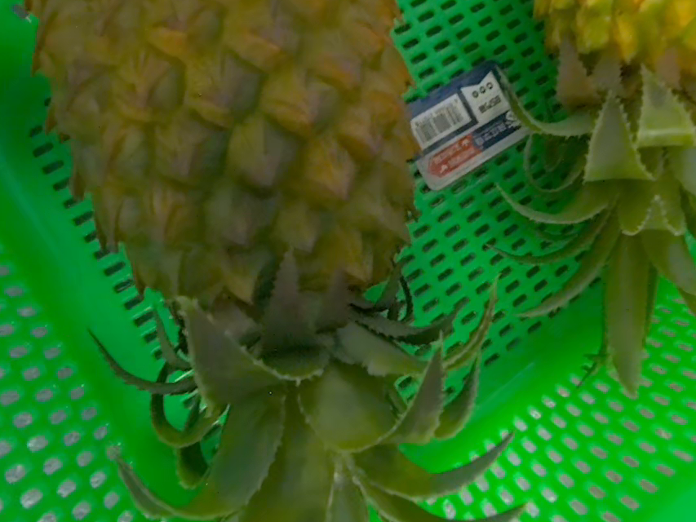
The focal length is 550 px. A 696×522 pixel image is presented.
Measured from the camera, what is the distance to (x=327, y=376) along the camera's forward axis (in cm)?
13.0

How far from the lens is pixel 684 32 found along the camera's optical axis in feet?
0.514

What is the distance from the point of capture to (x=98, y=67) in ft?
0.432

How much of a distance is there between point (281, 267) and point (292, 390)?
27 mm

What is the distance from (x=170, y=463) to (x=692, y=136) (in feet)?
0.670

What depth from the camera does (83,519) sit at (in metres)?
0.172

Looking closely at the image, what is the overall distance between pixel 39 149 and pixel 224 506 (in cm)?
15.1

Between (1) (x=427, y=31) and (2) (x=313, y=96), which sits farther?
(1) (x=427, y=31)

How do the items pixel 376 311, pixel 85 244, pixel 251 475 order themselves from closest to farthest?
pixel 251 475 < pixel 376 311 < pixel 85 244

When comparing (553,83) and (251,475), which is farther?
(553,83)

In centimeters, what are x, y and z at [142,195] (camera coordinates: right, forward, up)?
(-4.4, 13.2, 1.4)

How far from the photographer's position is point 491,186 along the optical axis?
0.743 ft

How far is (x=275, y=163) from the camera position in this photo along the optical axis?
0.127 metres

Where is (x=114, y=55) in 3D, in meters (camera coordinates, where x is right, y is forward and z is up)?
(-0.049, 0.130, 0.043)

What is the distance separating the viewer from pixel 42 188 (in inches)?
8.35

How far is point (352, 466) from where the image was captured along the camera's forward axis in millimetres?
134

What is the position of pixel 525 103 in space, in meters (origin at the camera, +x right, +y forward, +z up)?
(0.079, 0.228, 0.065)

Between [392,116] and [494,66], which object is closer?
[392,116]

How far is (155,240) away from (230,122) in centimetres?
3.0

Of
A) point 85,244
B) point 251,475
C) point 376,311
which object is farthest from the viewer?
point 85,244

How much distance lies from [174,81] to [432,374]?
0.083 m

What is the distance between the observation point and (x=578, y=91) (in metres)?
0.173

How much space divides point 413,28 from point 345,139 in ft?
0.388
